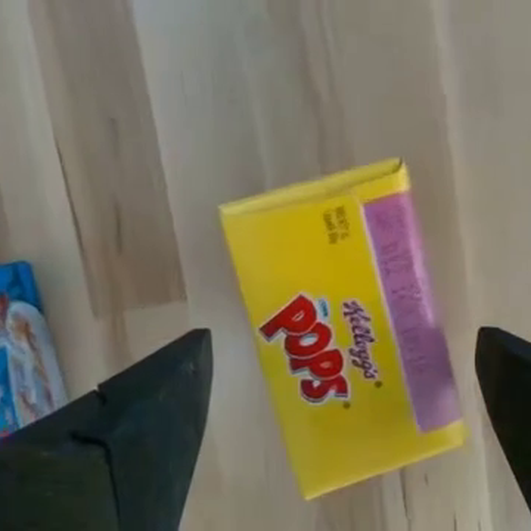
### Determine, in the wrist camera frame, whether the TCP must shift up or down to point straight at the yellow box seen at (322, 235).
up

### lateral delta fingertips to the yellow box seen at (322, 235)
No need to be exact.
left: 7 mm

